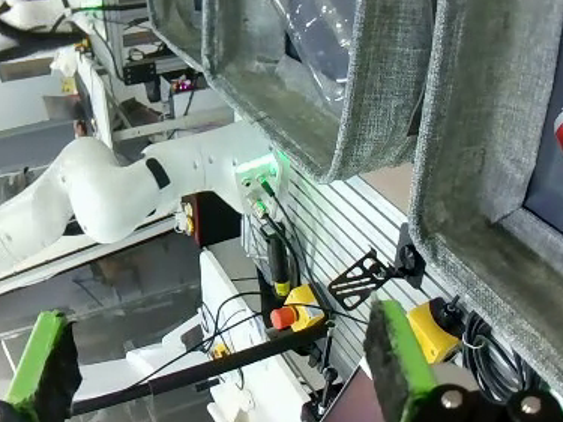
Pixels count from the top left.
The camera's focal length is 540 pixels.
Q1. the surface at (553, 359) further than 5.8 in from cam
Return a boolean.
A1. True

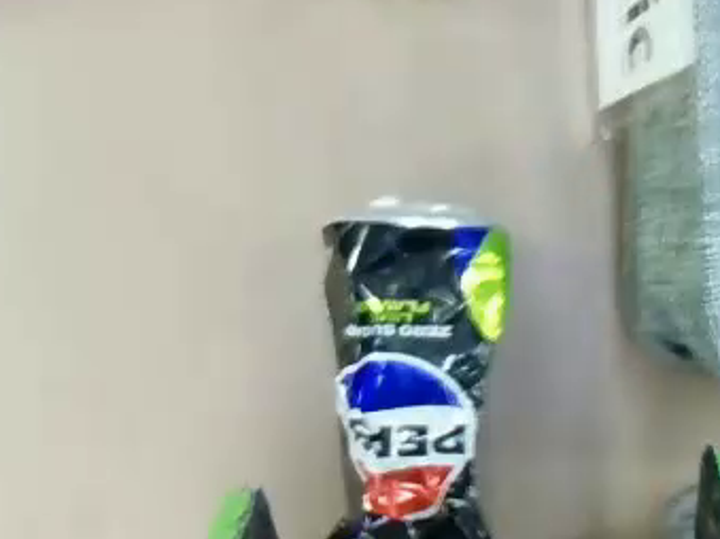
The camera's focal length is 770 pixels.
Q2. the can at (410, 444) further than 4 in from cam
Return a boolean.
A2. True

